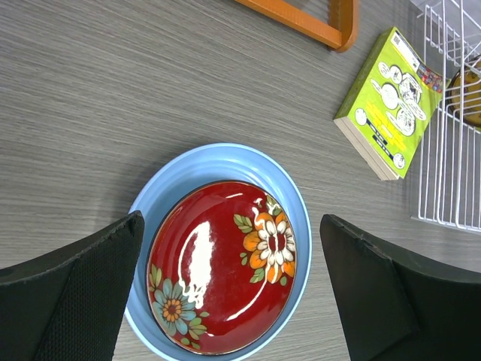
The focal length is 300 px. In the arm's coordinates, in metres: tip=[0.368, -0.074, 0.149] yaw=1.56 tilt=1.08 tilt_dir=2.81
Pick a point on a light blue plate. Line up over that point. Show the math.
Light blue plate: at (209, 163)
Spot straight below the gripper: (167, 217)
Gap right in the picture ≈ 0.037 m
Gap up in the picture ≈ 0.049 m
Picture right, in the arm's axes = (cos(yaw), sin(yaw)) = (cos(1.56), sin(1.56)) = (0.011, 1.000)
Picture up, in the arm's axes = (-sin(yaw), cos(yaw)) = (-1.000, 0.011)
Move = gap right × picture right + gap up × picture up = 0.037 × (0.011, 1.000) + 0.049 × (-1.000, 0.011) = (-0.049, 0.038) m
New position = tip + move = (0.368, -0.074) + (-0.049, 0.038) = (0.319, -0.036) m
Distance to move = √((-0.049)² + 0.038²) = 0.062 m
Lined up already (within 0.02 m)? 0.062 ≥ 0.02, so no
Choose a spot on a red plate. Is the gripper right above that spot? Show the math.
Red plate: at (221, 265)
Spot straight below the gripper: (167, 217)
Gap right in the picture ≈ 0.056 m
Gap up in the picture ≈ -0.043 m
Picture right, in the arm's axes = (cos(yaw), sin(yaw)) = (cos(1.56), sin(1.56)) = (0.011, 1.000)
Picture up, in the arm's axes = (-sin(yaw), cos(yaw)) = (-1.000, 0.011)
Move = gap right × picture right + gap up × picture up = 0.056 × (0.011, 1.000) + (-0.043) × (-1.000, 0.011) = (0.044, 0.056) m
New position = tip + move = (0.368, -0.074) + (0.044, 0.056) = (0.412, -0.018) m
Distance to move = √(0.044² + 0.056²) = 0.071 m
Lined up (within 0.02 m)? 0.071 ≥ 0.02, so no
